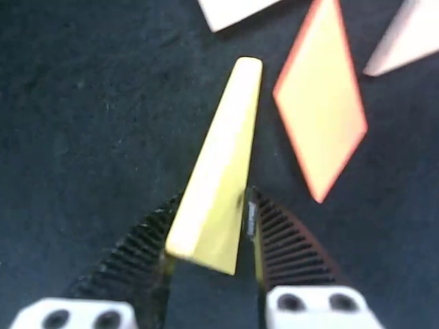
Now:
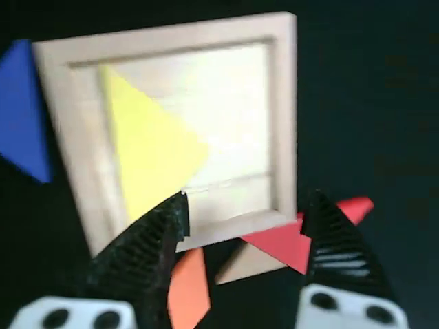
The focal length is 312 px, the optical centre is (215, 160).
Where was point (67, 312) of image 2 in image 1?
on the gripper
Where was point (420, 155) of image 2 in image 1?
out of view
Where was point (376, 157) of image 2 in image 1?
out of view
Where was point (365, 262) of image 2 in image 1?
on the gripper
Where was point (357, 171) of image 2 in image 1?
out of view
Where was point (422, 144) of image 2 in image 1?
out of view
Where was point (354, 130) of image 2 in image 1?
out of view
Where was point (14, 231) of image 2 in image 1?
[23, 39]
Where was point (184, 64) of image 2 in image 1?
out of view
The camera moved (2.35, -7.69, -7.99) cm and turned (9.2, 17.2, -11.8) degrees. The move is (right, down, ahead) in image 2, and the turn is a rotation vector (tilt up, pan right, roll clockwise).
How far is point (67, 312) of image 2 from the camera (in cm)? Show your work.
Same point in image 1: it moves with the camera, so can't triangulate
Depth ≈ 7.3 cm
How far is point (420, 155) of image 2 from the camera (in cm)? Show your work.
Same point in image 1: out of view, so can't triangulate
Depth ≈ 22.8 cm
